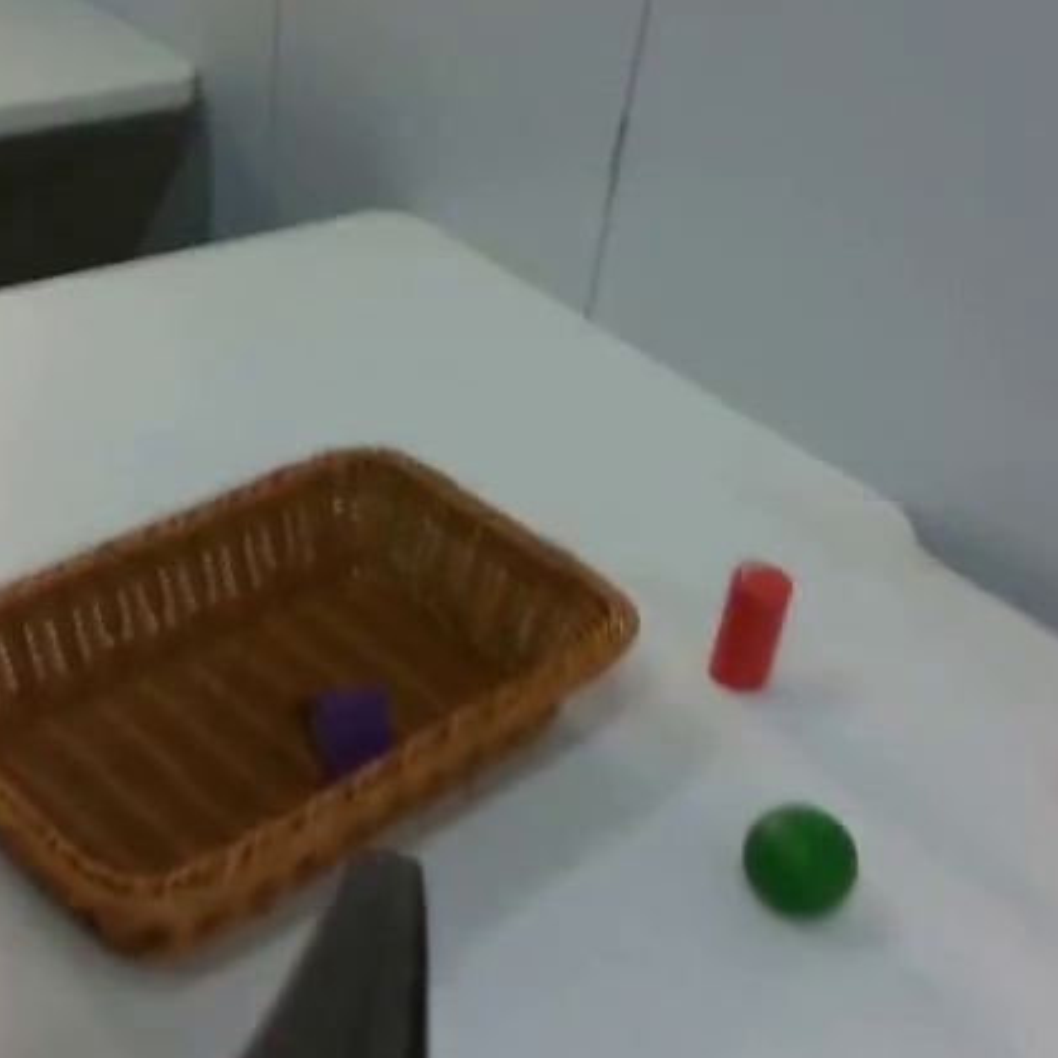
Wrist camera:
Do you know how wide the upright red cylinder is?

1.1 inches

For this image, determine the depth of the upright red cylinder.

28.7 inches

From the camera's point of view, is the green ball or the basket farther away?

the basket

